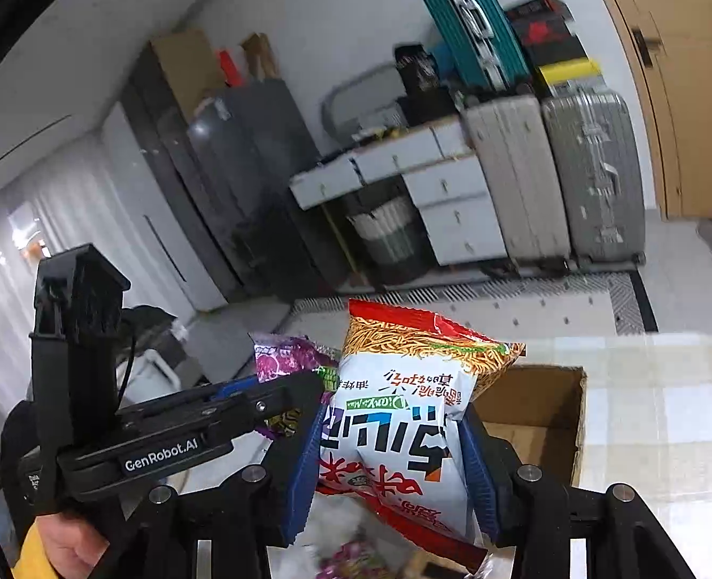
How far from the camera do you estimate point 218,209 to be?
2192mm

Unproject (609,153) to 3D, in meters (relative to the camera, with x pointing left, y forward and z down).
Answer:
(-0.897, 0.867, -0.541)

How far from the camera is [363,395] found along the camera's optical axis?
0.11 metres

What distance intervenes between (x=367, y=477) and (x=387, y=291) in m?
1.70

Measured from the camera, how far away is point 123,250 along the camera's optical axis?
9.077ft

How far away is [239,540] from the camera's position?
4.7cm

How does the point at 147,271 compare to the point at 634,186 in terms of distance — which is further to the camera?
the point at 147,271

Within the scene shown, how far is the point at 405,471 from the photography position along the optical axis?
87 millimetres

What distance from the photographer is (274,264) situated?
86.36 inches

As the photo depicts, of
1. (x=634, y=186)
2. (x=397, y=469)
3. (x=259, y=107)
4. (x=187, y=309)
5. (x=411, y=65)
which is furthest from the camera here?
(x=187, y=309)

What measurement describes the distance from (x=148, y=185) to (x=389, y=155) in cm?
238.5

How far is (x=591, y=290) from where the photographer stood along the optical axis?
3.420ft

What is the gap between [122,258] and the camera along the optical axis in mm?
2749

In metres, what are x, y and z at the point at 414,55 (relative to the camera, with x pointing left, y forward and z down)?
(-0.210, 1.119, -1.000)

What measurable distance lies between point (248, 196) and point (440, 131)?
1.23 meters

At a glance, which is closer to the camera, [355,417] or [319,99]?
[355,417]

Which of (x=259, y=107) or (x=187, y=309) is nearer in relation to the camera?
(x=259, y=107)

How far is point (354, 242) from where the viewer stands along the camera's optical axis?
6.411 feet

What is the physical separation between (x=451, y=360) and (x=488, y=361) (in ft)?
0.05

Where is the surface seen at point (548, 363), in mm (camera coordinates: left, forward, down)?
(-253, 373, 93)

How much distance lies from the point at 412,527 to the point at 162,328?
1.81 meters

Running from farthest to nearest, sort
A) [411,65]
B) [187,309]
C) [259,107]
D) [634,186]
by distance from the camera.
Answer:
[187,309] → [259,107] → [411,65] → [634,186]

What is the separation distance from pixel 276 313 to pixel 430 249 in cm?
118.2
